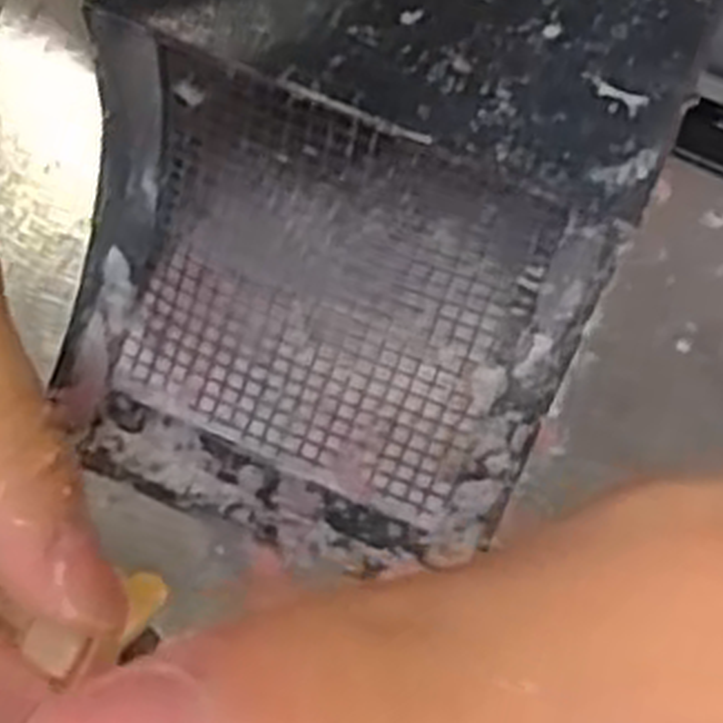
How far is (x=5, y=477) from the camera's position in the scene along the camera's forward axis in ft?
0.585

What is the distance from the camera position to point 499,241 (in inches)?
7.45

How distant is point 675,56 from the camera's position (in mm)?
172

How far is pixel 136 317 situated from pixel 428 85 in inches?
3.26

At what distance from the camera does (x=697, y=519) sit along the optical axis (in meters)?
0.108

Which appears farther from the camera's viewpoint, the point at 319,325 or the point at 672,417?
the point at 672,417

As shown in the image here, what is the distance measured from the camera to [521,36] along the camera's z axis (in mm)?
173

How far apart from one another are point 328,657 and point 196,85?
118mm

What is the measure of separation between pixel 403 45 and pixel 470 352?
2.25 inches

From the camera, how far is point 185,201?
0.691 ft

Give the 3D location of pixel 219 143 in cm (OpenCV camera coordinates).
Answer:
(-2.3, -3.5, 19.8)

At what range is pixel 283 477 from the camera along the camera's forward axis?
0.227 m

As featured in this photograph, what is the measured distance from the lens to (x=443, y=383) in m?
0.213

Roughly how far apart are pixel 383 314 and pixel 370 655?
12.0 cm

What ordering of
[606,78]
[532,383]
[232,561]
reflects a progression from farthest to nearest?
[232,561], [532,383], [606,78]

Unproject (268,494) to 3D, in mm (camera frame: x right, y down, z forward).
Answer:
(-17, 24, 229)

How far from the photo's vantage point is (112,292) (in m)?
0.226

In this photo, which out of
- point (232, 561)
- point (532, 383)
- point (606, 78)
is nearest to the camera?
point (606, 78)

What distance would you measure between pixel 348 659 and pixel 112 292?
14.5cm

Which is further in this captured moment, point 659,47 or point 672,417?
point 672,417

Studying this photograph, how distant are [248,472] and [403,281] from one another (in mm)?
50

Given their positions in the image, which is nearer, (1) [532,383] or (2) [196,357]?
(1) [532,383]

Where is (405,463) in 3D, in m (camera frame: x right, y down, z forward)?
(0.008, 0.018, 0.223)
